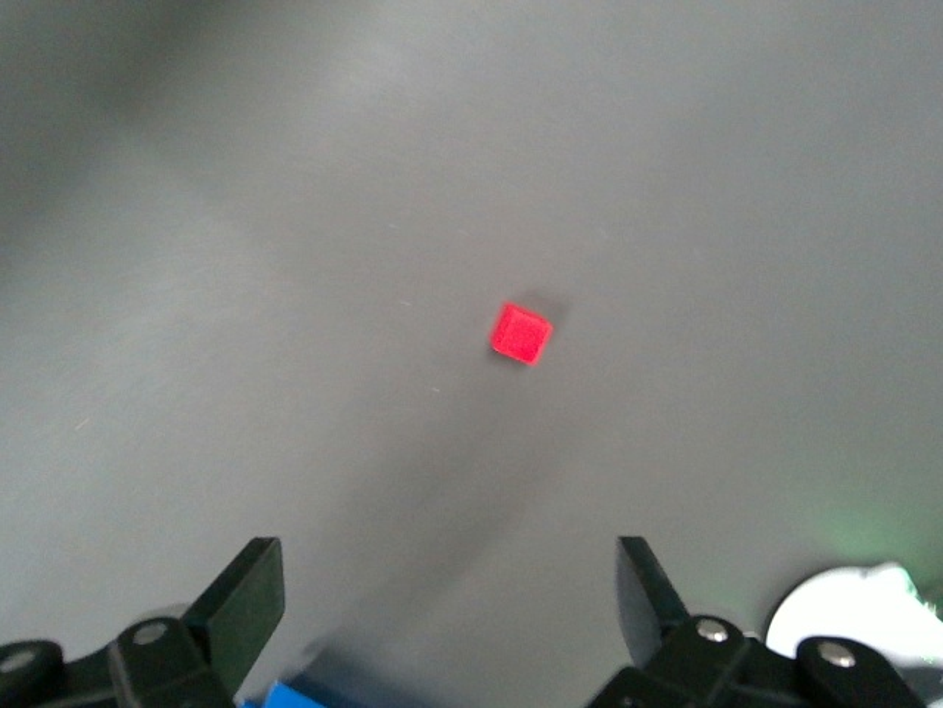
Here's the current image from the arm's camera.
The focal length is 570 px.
[request] How wide is the red cube from the gripper's point of view?
[reply] around 1.8 in
[request] How far does the camera sit from the red cube?
[reply] around 17.8 in
